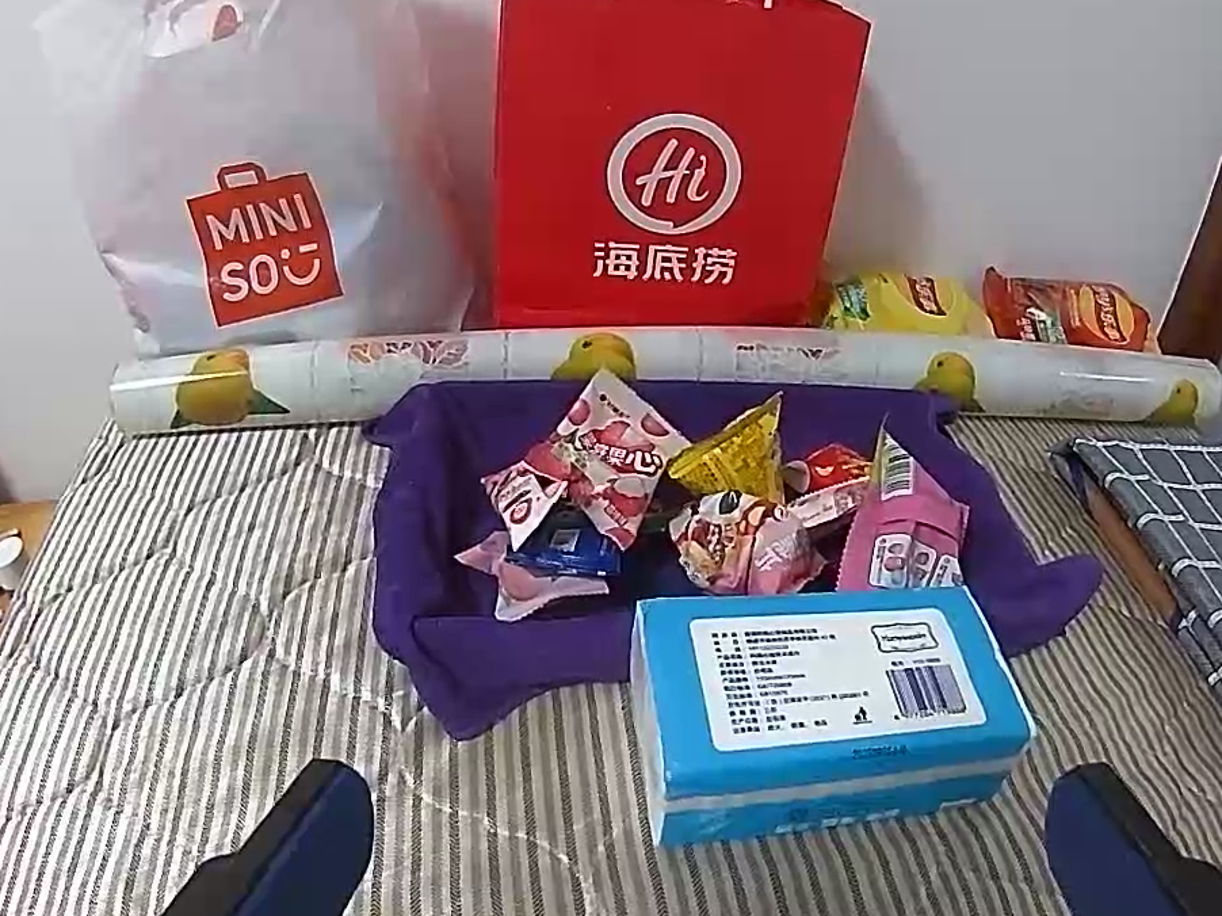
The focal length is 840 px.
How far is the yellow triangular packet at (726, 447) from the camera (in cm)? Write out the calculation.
Actual size ~ 5.0 cm
Endpoints: (686, 447), (781, 447)
Size in the image = 781 - 686 = 95 px
Depth = focal length * actual size / size in the image = 840 * 5.0 / 95 = 44.2 cm
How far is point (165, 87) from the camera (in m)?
0.34
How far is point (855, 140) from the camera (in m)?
0.61
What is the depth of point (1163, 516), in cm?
48.2
